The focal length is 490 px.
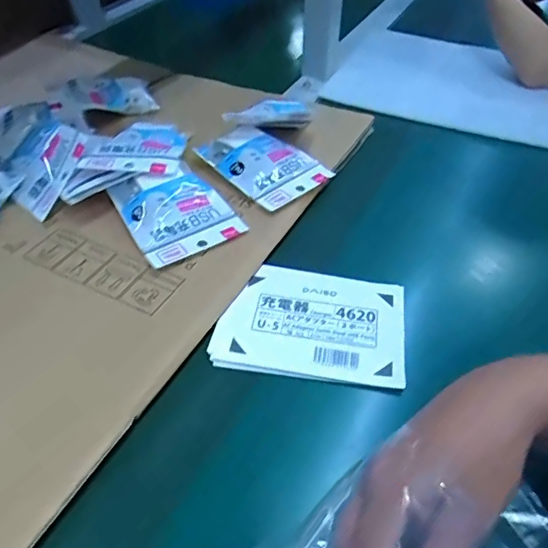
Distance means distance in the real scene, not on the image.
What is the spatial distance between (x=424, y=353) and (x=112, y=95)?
22.49 inches

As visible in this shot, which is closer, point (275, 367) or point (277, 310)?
point (275, 367)

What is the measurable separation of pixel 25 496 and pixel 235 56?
1171mm

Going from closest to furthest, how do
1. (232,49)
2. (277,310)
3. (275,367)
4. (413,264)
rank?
1. (275,367)
2. (277,310)
3. (413,264)
4. (232,49)

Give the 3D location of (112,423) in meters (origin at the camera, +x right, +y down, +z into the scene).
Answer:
(-0.157, 0.145, 0.481)

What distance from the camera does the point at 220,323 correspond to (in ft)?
1.333

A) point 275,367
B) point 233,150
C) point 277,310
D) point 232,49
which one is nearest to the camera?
point 275,367

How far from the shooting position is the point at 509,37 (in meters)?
0.809

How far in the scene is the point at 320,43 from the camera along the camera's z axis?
702mm

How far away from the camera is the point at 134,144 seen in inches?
20.36

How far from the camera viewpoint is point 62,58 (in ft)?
2.457

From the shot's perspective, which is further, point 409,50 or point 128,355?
point 409,50

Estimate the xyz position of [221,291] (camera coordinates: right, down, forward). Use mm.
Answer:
(-54, 18, 508)

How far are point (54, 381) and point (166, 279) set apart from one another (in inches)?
6.51

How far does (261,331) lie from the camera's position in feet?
1.334

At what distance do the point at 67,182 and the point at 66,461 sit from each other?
264mm

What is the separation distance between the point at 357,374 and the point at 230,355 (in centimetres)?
9.9

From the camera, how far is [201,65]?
4.378ft

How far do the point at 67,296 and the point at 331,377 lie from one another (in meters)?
0.290

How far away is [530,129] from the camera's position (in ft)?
2.412

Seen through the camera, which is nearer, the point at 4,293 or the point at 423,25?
the point at 4,293

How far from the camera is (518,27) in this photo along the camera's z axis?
77.3 centimetres

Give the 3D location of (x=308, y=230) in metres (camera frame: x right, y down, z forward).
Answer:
(0.053, -0.068, 0.759)
